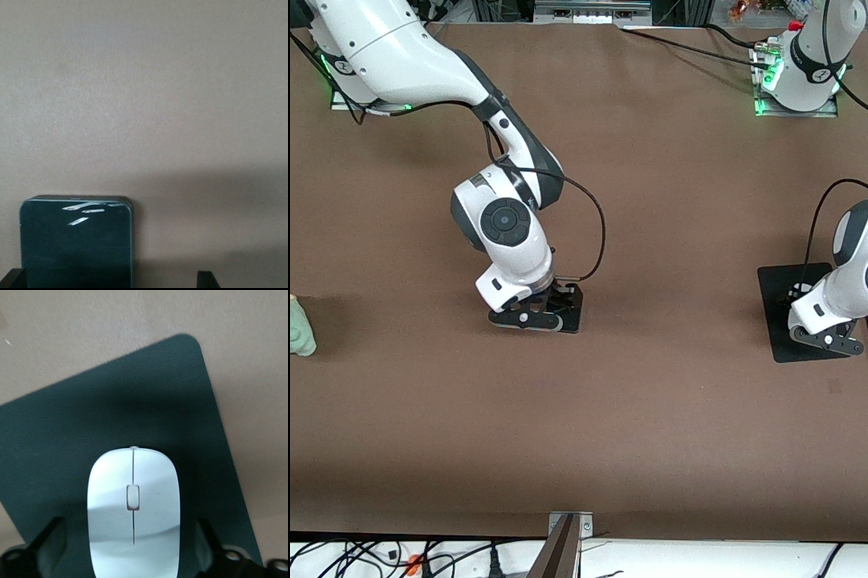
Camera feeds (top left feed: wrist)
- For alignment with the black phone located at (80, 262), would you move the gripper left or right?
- Left
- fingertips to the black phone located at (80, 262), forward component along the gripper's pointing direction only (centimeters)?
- 2.1 centimeters
